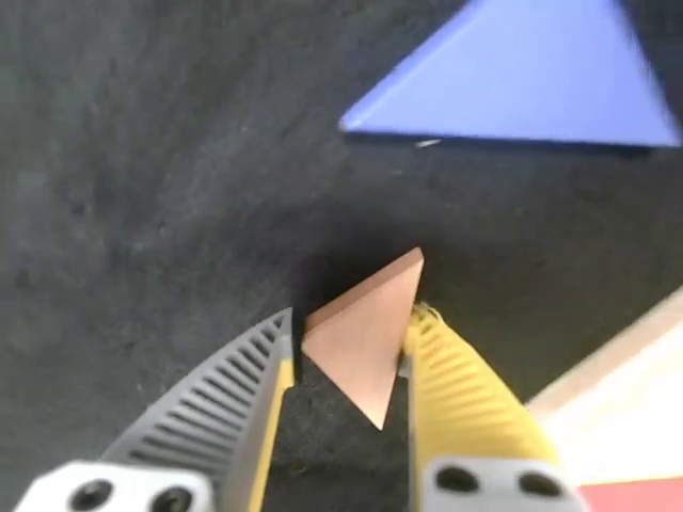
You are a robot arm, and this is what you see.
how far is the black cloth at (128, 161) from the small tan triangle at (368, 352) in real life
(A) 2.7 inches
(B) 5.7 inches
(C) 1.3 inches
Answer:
(A)
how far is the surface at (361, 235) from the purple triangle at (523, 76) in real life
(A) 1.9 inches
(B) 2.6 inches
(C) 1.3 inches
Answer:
(A)
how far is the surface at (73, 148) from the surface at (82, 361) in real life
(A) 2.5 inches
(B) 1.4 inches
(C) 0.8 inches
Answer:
(A)
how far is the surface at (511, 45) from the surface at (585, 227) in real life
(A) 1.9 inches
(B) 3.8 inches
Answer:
(A)
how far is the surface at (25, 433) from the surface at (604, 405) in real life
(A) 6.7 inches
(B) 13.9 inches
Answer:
(A)
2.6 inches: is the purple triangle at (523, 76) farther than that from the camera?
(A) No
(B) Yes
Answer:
(B)
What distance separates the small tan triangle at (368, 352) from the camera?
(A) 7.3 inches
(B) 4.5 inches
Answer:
(B)
